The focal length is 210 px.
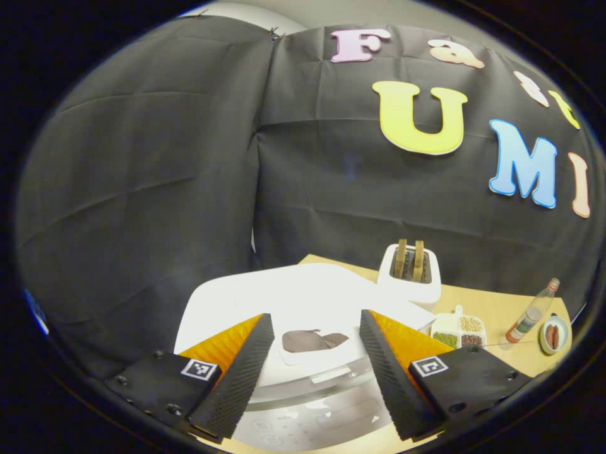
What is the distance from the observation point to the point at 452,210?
538 millimetres

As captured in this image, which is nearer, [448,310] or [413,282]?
[413,282]

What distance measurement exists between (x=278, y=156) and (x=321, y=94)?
0.35m

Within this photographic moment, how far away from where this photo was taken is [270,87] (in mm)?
718

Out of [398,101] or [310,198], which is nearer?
[398,101]

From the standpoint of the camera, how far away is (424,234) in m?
0.61

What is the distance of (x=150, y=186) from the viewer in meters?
0.49

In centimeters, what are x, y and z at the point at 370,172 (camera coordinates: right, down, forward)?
(23.2, -21.5, 64.5)

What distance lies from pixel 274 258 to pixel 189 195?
540 millimetres

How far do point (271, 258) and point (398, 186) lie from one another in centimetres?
70.0

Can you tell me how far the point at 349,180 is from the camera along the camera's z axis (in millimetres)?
691

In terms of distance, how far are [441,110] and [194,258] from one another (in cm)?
108.0

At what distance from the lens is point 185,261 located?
64.3cm

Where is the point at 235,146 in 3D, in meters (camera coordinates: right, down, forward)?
(-0.277, -0.373, 0.733)

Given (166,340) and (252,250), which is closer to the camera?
(166,340)

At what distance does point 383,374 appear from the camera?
7.1 cm

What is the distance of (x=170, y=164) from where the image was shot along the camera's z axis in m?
0.54
